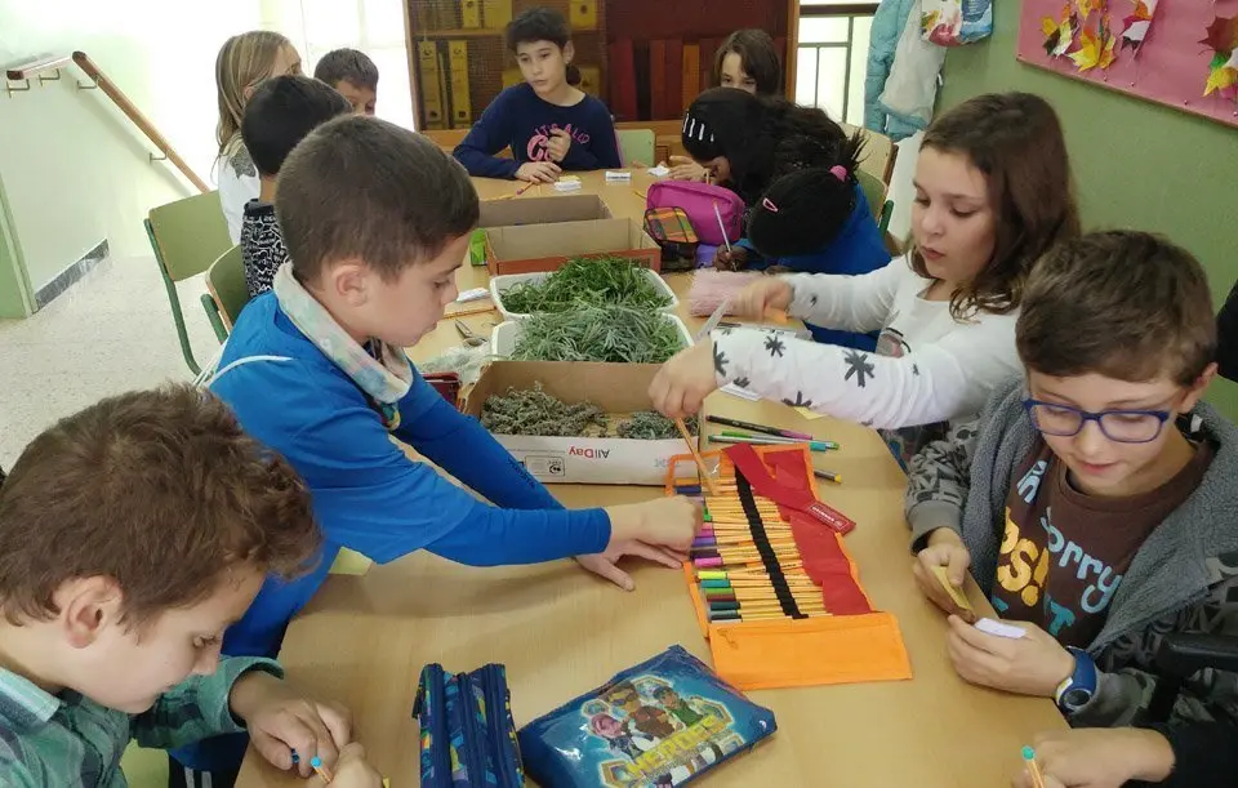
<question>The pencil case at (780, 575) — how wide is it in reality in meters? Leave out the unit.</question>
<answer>0.20</answer>
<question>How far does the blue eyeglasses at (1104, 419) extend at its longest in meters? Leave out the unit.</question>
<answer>0.14</answer>
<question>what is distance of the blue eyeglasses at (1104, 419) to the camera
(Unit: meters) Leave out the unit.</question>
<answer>1.31</answer>
